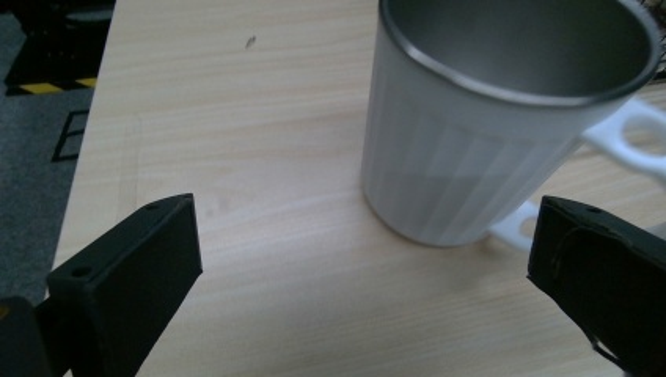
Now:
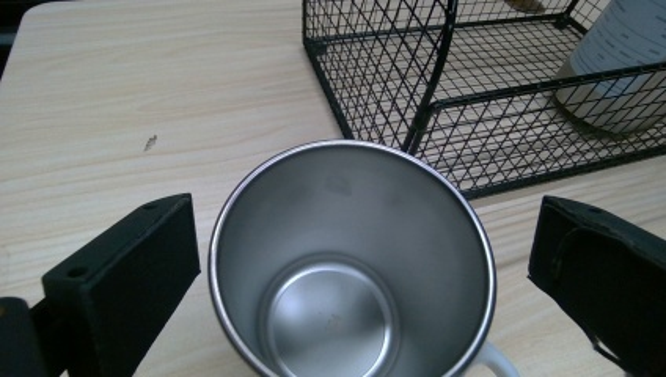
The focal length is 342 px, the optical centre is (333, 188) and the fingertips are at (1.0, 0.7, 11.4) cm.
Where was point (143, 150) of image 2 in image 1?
[245, 47]
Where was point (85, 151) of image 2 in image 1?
[194, 47]
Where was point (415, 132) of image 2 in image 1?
out of view
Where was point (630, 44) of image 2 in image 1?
out of view
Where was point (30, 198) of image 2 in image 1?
[153, 80]
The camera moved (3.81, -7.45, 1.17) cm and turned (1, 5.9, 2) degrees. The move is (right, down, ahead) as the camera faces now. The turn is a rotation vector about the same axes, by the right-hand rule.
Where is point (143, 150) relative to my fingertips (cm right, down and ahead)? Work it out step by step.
Match in image 1: (245, 47)
Lens distortion: small
With the camera's turn undone = (245, 47) rotated by (-1, -5.9, -2) degrees = (202, 53)
Shift in y = 53 - 150 = -97 px
Pixels from centre = 53 - 188 = -135 px
Depth = (focal length × move down - pixels from centre × move ahead) / shift = (342 × (-7.45) - (-135) × 1.17) / (-97) = (-2547.9 - (-157.95)) / (-97) = -2389.95 / (-97) = 24.6 cm
Right of the camera = (x - centre x) × depth / focal length = (143 - 333) × 24.6 / 342 = -13.7 cm
Down from the camera = (y - centre y) × depth / focal length = (150 - 188) × 24.6 / 342 = -2.7 cm
Offset = (right, down, depth) - fingertips = (-13.7, -2.7, 24.6) - (1.0, 0.7, 11.4) = (-14.7, -3.4, 13.2) cm
Is that point where the fingertips would close? no
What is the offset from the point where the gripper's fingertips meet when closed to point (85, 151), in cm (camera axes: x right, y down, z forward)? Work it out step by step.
Match in image 1: (194, 47)
Lens distortion: small
With the camera's turn undone = (194, 47) rotated by (-1, -5.9, -2) degrees = (147, 53)
Shift in y = 53 - 151 = -98 px
Pixels from centre = 53 - 188 = -135 px
Depth = (focal length × move down - pixels from centre × move ahead) / shift = (342 × (-7.45) - (-135) × 1.17) / (-98) = (-2547.9 - (-157.95)) / (-98) = -2389.95 / (-98) = 24.4 cm
Right of the camera ≈ -17.9 cm
Down from the camera ≈ -2.7 cm
Offset = (right, down, depth) - fingertips = (-17.9, -2.7, 24.4) - (1.0, 0.7, 11.4) = (-18.9, -3.4, 13.0) cm
Is that point where the fingertips would close? no
